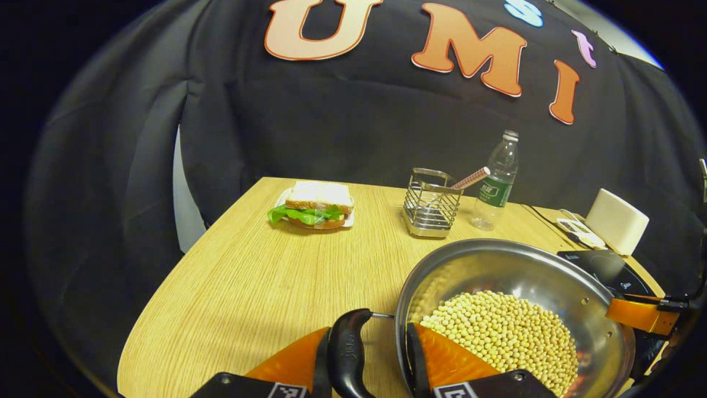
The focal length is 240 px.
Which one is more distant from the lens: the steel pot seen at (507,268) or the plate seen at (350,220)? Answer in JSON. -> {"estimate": "plate"}
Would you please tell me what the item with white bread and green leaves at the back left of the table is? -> It is a sandwich with lettuce.
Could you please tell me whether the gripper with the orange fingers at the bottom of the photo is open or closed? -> The gripper is open, with its orange fingers apart on either side of a black handle.
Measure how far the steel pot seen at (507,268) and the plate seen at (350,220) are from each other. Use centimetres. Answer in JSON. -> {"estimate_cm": 25.0}
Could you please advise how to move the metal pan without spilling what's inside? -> Grip the handle firmly and keep it level.
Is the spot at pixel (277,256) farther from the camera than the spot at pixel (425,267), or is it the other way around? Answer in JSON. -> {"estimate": "spot at pixel (277,256)"}
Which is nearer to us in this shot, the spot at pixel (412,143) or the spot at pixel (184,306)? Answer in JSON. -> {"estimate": "spot at pixel (184,306)"}
